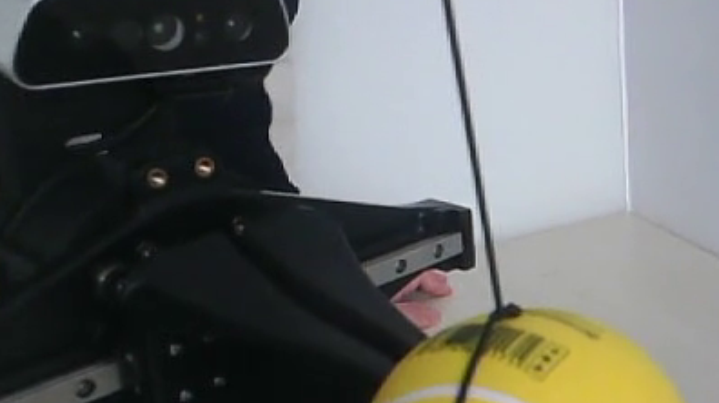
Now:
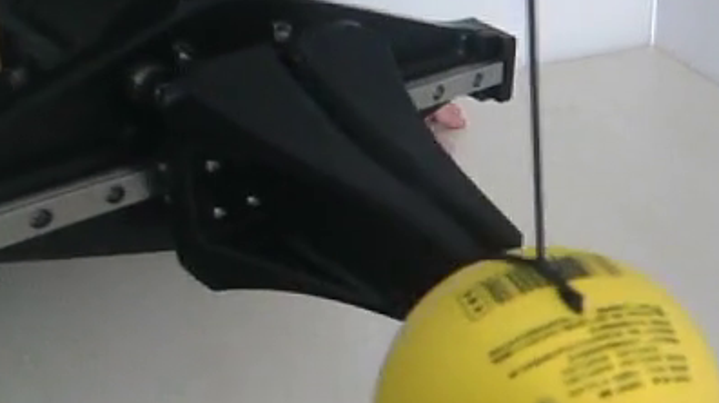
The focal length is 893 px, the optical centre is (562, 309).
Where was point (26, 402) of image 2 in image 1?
out of view
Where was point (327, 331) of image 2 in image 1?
out of view
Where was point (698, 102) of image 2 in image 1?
[671, 259]
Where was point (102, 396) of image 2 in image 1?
out of view
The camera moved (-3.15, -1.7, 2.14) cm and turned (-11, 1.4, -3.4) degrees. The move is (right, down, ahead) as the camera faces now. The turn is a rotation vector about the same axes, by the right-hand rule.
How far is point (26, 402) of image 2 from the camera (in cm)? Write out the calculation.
In image 1: out of view, so can't triangulate
Depth by eye ≈ 47.5 cm
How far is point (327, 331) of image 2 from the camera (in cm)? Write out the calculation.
In image 1: out of view, so can't triangulate
Depth by eye ≈ 51.9 cm
